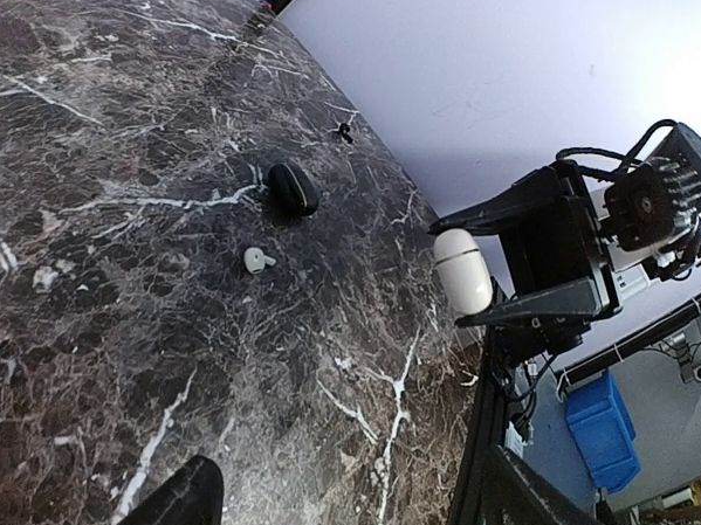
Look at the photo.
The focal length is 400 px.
the spot at (129,150)-to-spot at (433,153) depth gap	487 mm
the spot at (456,436) camera distance	377 mm
distance from camera to the spot at (111,492)	139 mm
camera depth of the spot at (144,49)	316 mm
deeper object, the spot at (396,233) vs the spot at (126,178)	The spot at (396,233)
